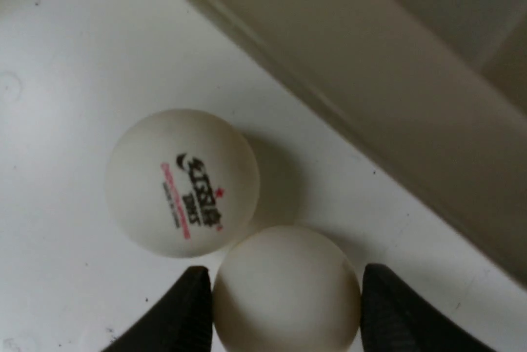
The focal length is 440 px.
Operator: Give me the width of the ball at pixel (182, 172), please. (in centimetres)
Robot: 3.8cm
Operator: Give me the depth of the ball at pixel (182, 172). (in centimetres)
Robot: Roughly 10.1cm from the viewpoint.
